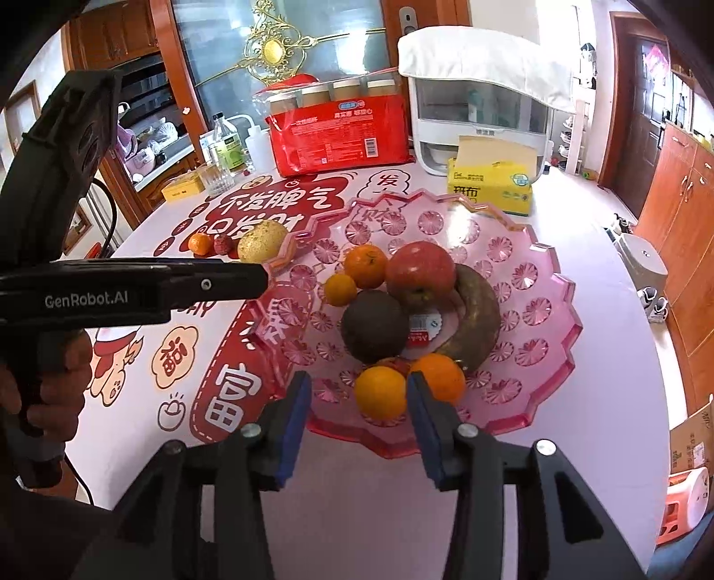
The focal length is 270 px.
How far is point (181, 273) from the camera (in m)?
0.094
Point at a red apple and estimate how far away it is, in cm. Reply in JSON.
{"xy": [420, 272], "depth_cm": 22.5}
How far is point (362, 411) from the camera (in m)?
0.159
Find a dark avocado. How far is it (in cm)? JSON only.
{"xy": [375, 326], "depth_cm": 20.4}
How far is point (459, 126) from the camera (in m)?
0.355
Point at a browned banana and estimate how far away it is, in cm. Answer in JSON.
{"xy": [478, 321], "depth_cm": 20.2}
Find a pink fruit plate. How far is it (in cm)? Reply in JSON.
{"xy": [527, 357], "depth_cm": 17.5}
